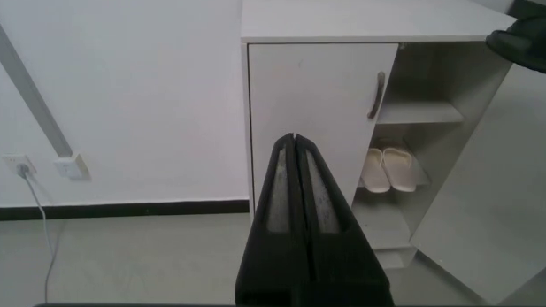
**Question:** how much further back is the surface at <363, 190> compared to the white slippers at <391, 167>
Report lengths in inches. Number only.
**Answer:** 8.3

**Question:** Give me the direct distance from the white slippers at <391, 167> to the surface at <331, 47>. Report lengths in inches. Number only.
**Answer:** 18.1

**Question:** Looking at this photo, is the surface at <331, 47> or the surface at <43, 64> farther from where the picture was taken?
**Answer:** surface at <43, 64>

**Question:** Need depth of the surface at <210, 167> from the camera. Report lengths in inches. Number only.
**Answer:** 36.4

